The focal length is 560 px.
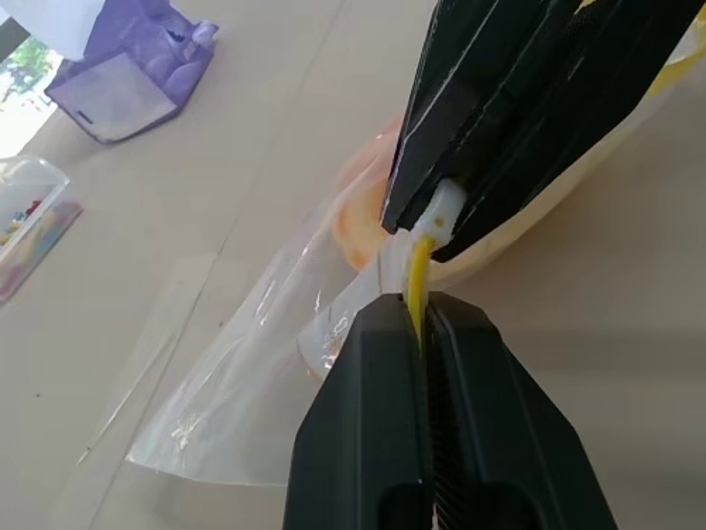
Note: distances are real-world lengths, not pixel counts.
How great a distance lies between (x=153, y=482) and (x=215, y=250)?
113 mm

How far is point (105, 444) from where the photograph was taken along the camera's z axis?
0.229 metres

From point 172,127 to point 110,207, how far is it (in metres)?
0.073

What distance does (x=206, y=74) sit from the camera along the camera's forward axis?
431 mm

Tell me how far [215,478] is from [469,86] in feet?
0.511

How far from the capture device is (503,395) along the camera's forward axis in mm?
67

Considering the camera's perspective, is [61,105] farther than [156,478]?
Yes

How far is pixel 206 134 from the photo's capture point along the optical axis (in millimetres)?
365

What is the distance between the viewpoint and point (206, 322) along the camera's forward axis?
0.807 feet

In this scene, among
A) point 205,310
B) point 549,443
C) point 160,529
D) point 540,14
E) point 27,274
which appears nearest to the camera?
point 549,443

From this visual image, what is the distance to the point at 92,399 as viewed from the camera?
25.1 centimetres

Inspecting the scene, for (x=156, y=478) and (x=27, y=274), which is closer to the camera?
(x=156, y=478)

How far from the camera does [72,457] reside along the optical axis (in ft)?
0.768

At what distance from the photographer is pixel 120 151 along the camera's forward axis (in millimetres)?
418

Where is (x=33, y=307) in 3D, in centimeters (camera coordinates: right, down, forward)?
(-19.3, 2.6, 33.5)

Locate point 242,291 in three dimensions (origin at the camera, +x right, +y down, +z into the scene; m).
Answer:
(-0.049, 0.012, 0.247)

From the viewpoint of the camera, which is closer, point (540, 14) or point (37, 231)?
point (540, 14)

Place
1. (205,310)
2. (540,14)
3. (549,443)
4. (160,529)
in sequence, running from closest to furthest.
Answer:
(549,443) → (540,14) → (160,529) → (205,310)

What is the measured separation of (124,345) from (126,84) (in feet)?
0.698

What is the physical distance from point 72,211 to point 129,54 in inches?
4.43

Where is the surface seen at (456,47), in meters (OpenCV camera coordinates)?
(0.019, -0.039, 0.100)

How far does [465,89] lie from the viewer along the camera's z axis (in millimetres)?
99

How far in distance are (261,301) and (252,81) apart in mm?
211
